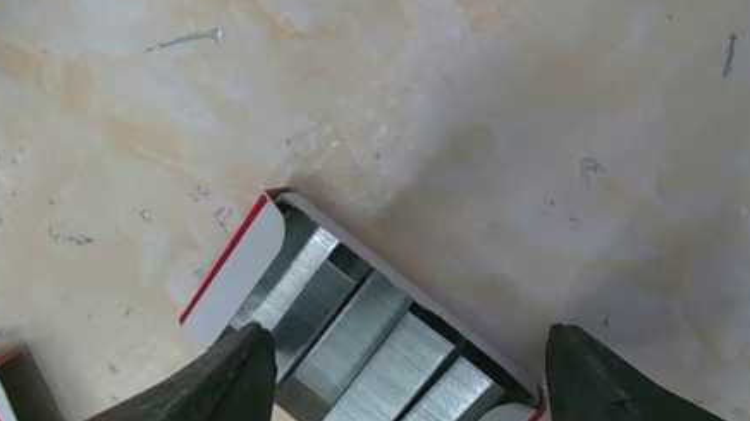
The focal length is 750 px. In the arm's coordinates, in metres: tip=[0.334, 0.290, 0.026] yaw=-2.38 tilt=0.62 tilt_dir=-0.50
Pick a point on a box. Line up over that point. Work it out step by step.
Box: pixel (398, 387)
Going straight down, the gripper lands at: (413, 337)
Offset right in the picture ~ -0.003 m
Offset up in the picture ~ -0.012 m
Picture right, in the arm's axes = (cos(yaw), sin(yaw)) = (cos(-2.38), sin(-2.38)) = (-0.724, -0.690)
Picture up, in the arm's axes = (-sin(yaw), cos(yaw)) = (0.690, -0.724)
Move = offset right * picture right + offset up * picture up = -0.003 * (-0.724, -0.690) + (-0.012) * (0.690, -0.724) = (-0.006, 0.011) m
New position = tip + move = (0.334, 0.290) + (-0.006, 0.011) = (0.328, 0.301) m
Length of the move = sqrt((-0.006)**2 + 0.011**2) = 0.013 m
Already lined up (within 0.02 m)? 0.013 < 0.02, so yes
